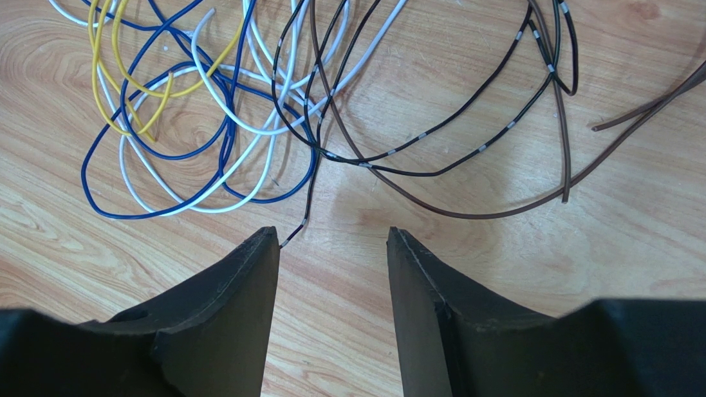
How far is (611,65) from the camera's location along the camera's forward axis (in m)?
0.142

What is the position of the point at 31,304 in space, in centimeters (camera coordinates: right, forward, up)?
(-20.2, 24.9, -6.6)

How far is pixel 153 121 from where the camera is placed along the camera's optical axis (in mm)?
183

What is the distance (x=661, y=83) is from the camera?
14.0cm

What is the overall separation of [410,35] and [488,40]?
2.8 cm

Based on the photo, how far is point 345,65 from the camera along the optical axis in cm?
15.4

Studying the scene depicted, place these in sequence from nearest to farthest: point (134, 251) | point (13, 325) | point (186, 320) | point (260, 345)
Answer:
1. point (13, 325)
2. point (186, 320)
3. point (260, 345)
4. point (134, 251)

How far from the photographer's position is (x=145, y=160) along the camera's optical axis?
7.84 inches

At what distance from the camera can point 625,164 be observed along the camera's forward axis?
147mm

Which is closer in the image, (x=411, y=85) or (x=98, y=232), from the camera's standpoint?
(x=411, y=85)

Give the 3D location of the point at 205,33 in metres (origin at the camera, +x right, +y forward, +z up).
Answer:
(-0.066, 0.181, 0.074)

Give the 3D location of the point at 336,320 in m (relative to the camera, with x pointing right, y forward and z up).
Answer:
(-0.008, 0.191, -0.056)

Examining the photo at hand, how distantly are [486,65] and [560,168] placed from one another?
46 mm

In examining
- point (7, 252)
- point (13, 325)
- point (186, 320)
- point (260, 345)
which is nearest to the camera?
point (13, 325)

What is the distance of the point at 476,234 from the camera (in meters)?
0.166

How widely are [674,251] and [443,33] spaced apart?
11.2cm

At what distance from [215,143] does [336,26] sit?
7.6 centimetres

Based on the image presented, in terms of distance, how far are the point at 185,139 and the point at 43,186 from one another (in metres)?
0.104

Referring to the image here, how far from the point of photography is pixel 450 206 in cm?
16.7

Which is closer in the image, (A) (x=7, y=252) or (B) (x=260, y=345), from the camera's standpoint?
(B) (x=260, y=345)

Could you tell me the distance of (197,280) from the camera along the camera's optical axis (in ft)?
0.307

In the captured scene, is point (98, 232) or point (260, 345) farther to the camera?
point (98, 232)
